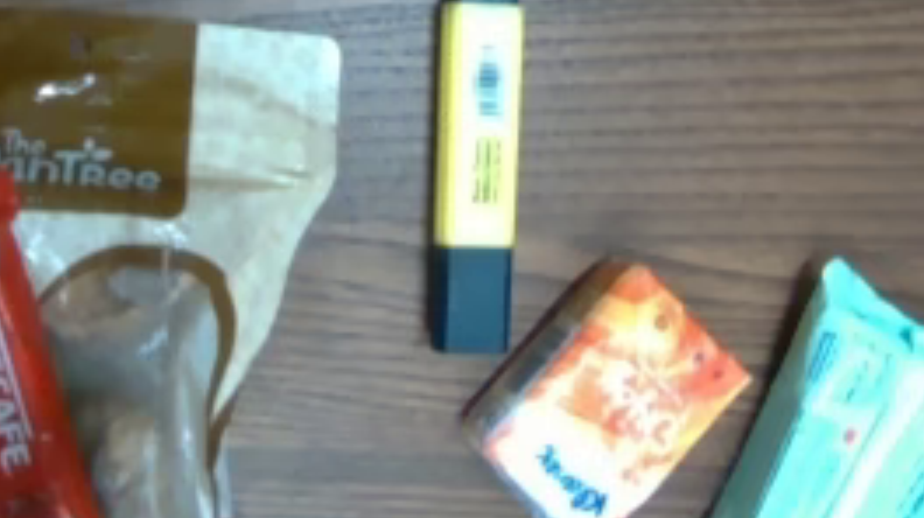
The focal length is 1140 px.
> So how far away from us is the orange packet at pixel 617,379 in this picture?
approximately 345 millimetres
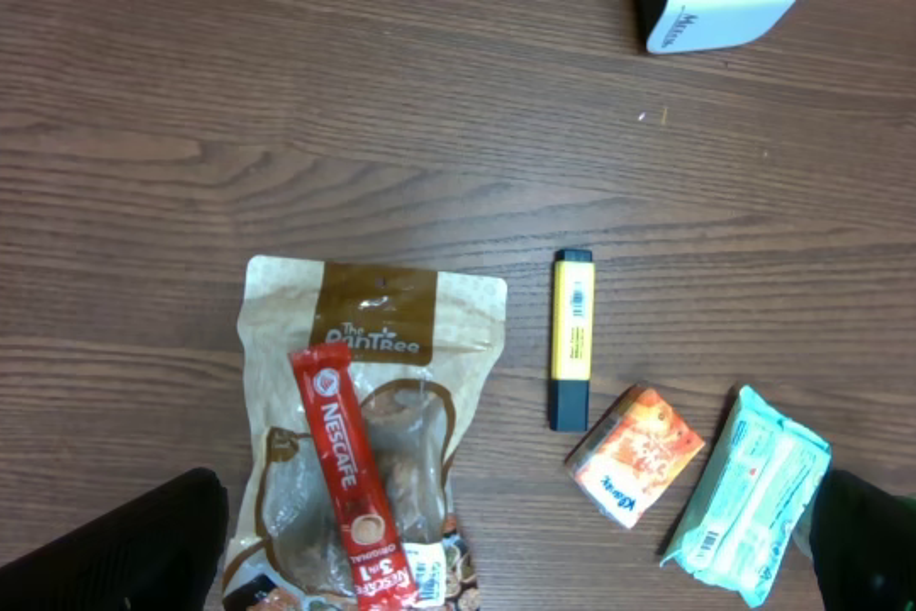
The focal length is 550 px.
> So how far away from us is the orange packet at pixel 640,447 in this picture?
approximately 345 millimetres
